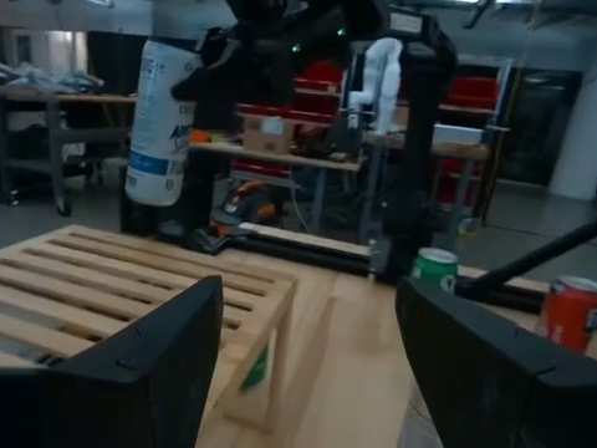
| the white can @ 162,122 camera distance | 385mm |
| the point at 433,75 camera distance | 659mm |
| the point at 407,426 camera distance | 370mm |
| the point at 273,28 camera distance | 408mm |
